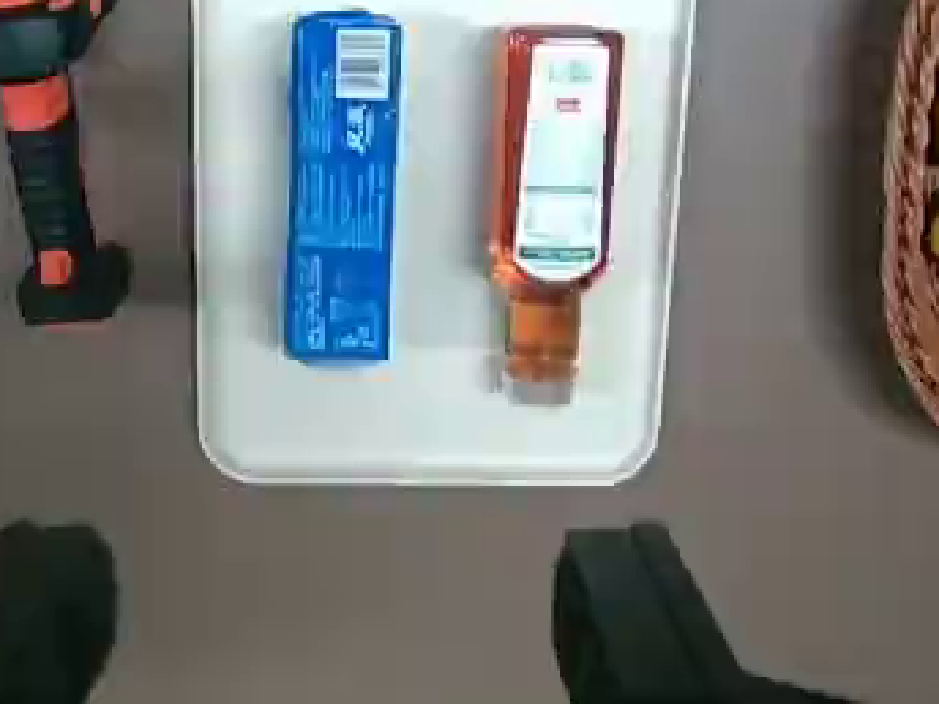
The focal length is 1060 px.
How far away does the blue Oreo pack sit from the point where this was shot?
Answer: roughly 514 millimetres
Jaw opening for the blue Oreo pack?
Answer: roughly 51 millimetres
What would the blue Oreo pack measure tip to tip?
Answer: roughly 176 millimetres
